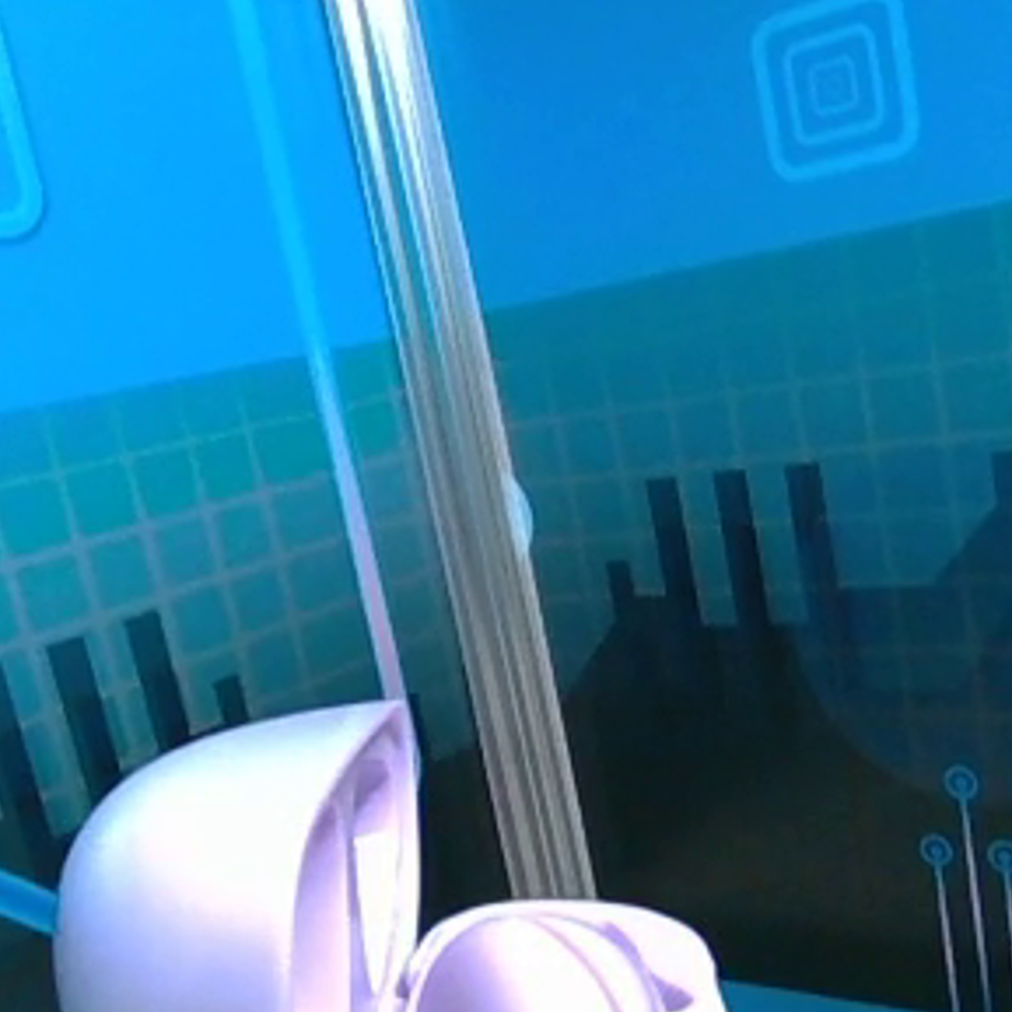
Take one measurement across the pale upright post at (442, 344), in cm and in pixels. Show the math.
Physical span: about 5.1 cm
Endpoints: (397, 354), (483, 336)
Span in the image = sqrt((483 - 397)^2 + (354 - 336)^2) = 88 px
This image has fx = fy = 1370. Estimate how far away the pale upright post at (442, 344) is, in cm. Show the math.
Depth = focal length * physical span / span in the image = 1370 * 5.1 / 88 = 79.4 cm
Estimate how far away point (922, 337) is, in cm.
63.6
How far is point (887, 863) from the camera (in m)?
0.732
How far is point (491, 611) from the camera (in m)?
0.818
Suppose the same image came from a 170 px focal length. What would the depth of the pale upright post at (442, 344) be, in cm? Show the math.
Depth = focal length * physical span / span in the image = 170 * 5.1 / 88 = 9.9 cm
